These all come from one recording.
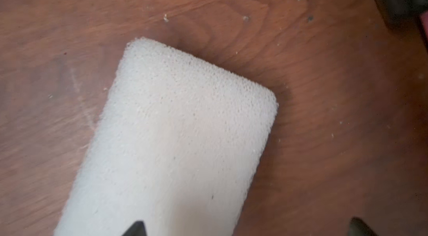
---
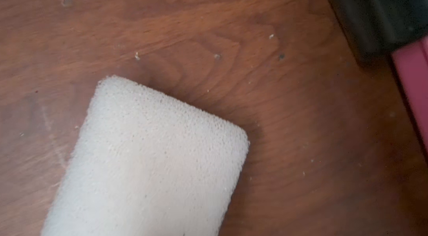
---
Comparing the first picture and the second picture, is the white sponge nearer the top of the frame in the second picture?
no

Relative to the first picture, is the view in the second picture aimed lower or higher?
higher

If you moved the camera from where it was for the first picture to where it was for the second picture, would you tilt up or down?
up

